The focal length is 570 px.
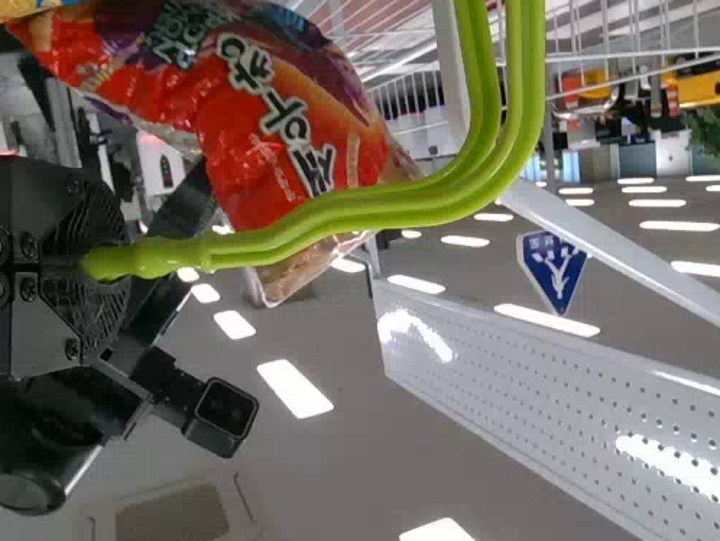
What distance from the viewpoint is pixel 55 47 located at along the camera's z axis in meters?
0.283

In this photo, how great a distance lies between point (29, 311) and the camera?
138 millimetres

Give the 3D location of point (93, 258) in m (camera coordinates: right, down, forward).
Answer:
(-0.079, -0.004, 0.163)

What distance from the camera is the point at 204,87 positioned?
27.0 centimetres

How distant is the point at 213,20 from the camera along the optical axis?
0.279 meters

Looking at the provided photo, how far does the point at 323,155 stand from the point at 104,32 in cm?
13.3

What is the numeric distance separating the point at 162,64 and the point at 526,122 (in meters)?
0.207

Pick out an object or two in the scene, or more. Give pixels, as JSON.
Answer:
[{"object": "green handles", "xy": [334, 216]}]

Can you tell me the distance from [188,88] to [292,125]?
5.7 centimetres

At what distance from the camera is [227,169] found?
0.266 m

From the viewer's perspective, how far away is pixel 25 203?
0.134m

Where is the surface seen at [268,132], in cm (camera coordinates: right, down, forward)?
(-4.3, -6.4, 26.2)

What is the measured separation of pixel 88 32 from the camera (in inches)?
10.98

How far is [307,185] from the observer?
0.853 ft
